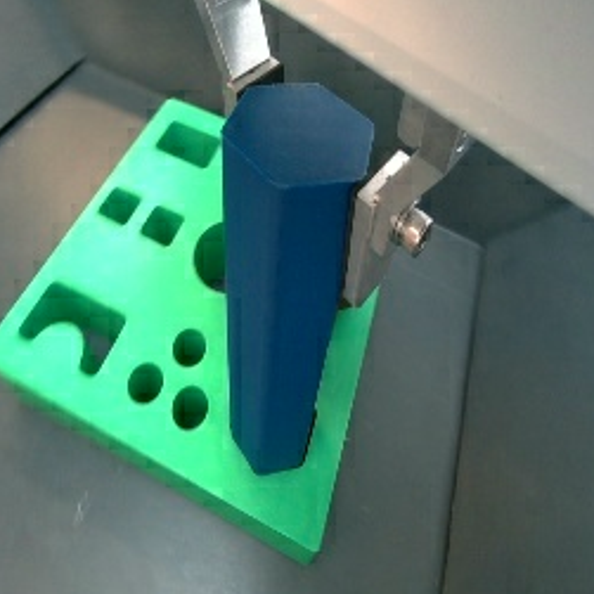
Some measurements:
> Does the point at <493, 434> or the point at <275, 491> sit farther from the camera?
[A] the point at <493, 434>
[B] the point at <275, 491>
A
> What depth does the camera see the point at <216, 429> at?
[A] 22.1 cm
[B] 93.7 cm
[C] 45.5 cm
A
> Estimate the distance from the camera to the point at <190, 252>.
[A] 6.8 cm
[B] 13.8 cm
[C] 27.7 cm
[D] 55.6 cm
C
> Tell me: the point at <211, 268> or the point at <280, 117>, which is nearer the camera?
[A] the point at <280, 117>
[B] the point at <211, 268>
A
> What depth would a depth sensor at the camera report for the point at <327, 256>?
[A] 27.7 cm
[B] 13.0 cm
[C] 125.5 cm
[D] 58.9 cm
B
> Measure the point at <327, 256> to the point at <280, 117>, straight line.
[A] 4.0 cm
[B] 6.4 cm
A
